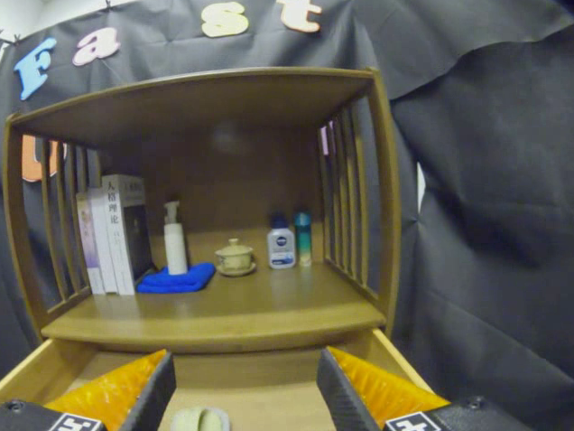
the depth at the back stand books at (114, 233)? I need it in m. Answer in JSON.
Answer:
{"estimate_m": 0.493}
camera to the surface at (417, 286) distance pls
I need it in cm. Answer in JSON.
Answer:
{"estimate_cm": 99.5}
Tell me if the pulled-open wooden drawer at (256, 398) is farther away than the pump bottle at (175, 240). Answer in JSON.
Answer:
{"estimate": false}
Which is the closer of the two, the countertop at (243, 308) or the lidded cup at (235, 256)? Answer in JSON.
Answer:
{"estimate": "countertop"}
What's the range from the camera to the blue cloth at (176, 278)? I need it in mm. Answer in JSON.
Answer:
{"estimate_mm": 539}
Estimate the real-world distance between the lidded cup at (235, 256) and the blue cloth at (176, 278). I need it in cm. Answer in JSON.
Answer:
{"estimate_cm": 13.9}
